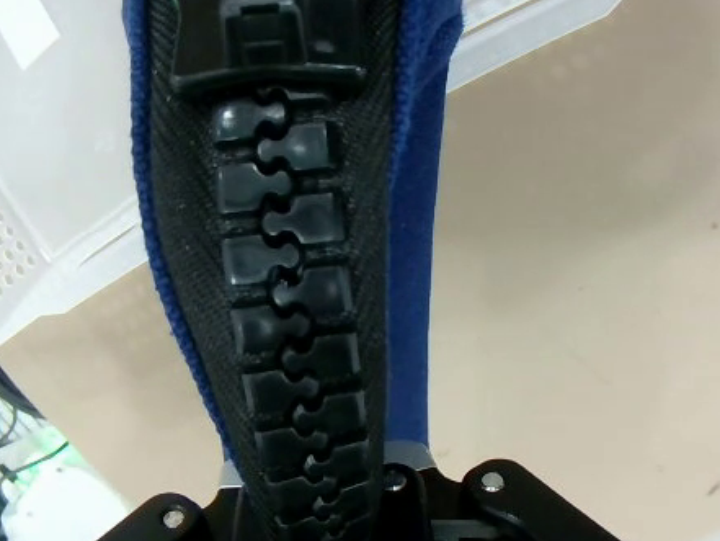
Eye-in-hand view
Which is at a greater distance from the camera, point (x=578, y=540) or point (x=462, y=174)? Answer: point (x=462, y=174)
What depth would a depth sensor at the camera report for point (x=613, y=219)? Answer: 29.3 centimetres
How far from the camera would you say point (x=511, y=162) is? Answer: 30.0 centimetres
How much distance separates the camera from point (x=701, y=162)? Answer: 26.3 centimetres
